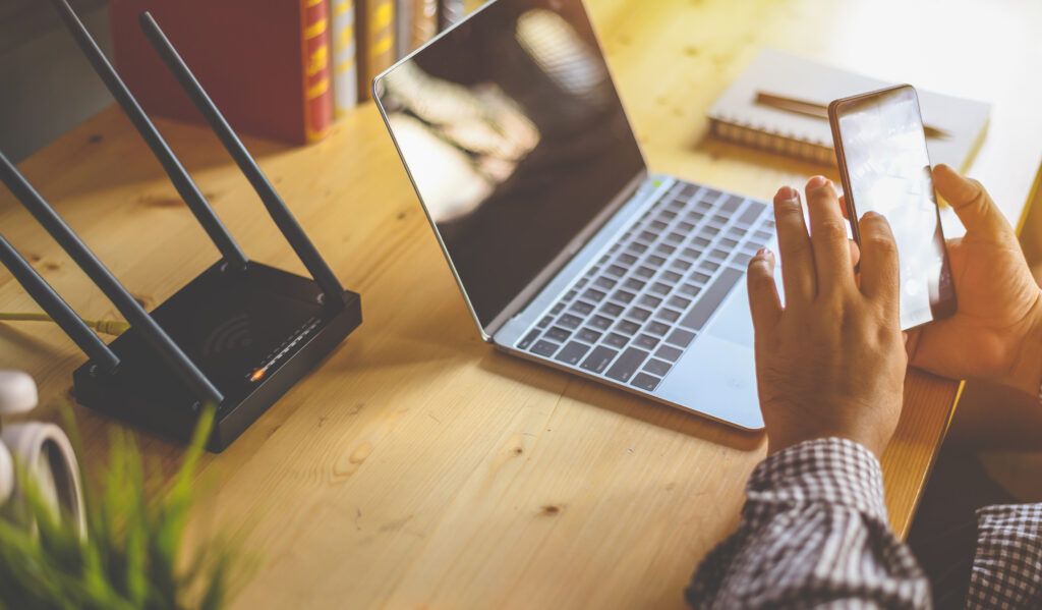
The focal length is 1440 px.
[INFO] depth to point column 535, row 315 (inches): 42
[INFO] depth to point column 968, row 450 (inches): 49
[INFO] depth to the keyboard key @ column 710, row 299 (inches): 43
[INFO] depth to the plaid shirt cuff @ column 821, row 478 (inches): 35
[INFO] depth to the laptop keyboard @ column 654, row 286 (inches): 44
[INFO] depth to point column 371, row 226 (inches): 47
